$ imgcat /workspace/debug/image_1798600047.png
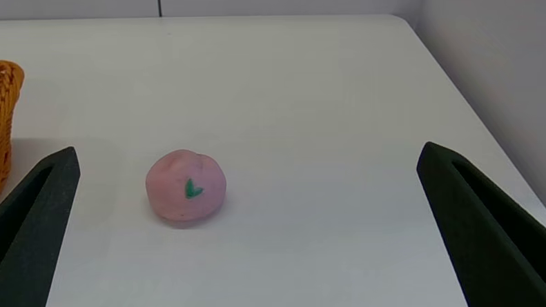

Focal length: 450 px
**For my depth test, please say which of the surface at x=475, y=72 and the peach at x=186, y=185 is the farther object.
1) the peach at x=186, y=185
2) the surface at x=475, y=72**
2

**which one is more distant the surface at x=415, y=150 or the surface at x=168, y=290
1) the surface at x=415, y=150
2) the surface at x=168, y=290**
1

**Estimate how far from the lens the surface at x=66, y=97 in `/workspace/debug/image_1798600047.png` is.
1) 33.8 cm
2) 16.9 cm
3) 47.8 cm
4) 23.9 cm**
3

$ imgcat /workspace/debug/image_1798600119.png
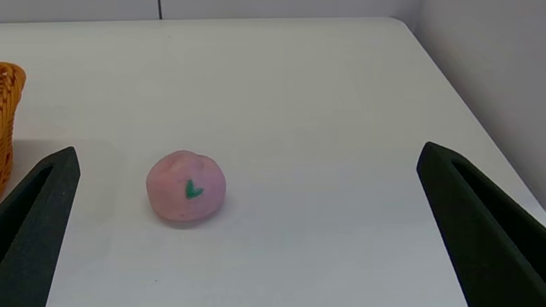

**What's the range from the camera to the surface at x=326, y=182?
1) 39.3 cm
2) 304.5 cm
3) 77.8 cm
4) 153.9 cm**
1

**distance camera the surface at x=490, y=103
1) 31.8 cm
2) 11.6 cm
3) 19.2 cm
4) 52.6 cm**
4

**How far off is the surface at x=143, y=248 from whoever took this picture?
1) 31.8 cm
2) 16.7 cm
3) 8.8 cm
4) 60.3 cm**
1

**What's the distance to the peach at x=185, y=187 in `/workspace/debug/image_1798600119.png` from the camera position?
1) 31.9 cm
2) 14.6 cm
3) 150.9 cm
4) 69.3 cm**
1

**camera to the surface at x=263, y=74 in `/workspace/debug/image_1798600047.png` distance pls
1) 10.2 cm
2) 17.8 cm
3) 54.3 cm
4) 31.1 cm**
3

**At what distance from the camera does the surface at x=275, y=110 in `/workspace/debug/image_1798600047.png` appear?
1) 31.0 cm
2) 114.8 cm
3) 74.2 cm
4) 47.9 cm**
4

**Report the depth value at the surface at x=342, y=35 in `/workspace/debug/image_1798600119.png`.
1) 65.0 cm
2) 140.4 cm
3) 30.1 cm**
1

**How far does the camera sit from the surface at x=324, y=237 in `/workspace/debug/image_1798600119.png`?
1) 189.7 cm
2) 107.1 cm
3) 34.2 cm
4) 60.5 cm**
3

